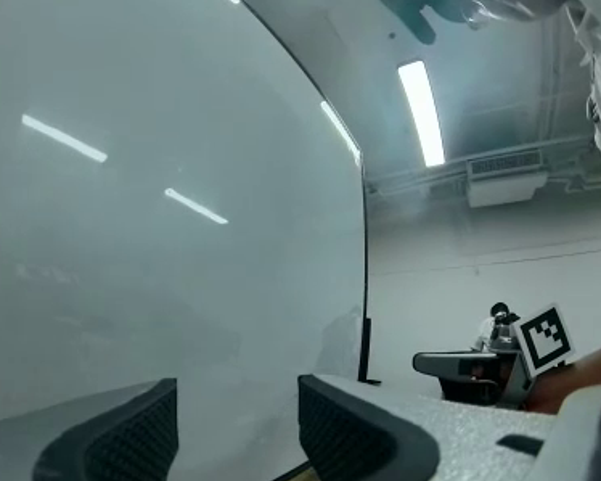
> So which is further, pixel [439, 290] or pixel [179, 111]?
pixel [439, 290]
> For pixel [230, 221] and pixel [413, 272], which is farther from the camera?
pixel [413, 272]
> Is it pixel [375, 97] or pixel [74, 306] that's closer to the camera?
pixel [74, 306]
